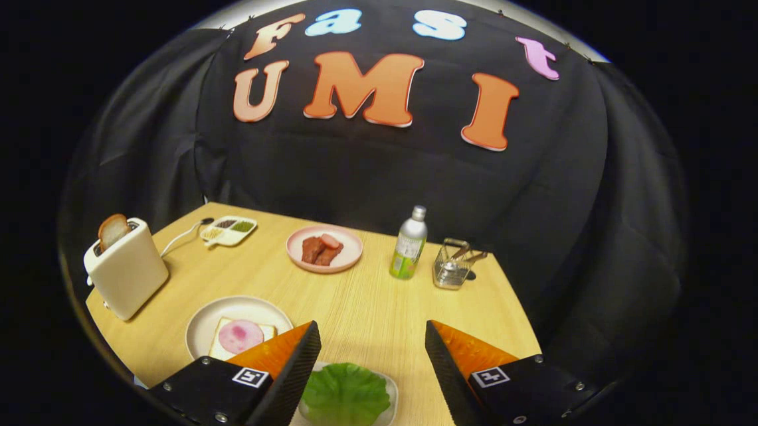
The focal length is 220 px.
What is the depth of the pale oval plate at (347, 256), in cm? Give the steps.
Physical size ~ 20.2 cm
Edge pixels: (287, 248), (362, 248)
Apparent size = 362 - 287 = 75 px
Depth = focal length * physical size / apparent size = 220 * 20.2 / 75 = 59.3 cm
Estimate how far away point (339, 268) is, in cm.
48.9
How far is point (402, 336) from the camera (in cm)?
35.0
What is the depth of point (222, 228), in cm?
55.5
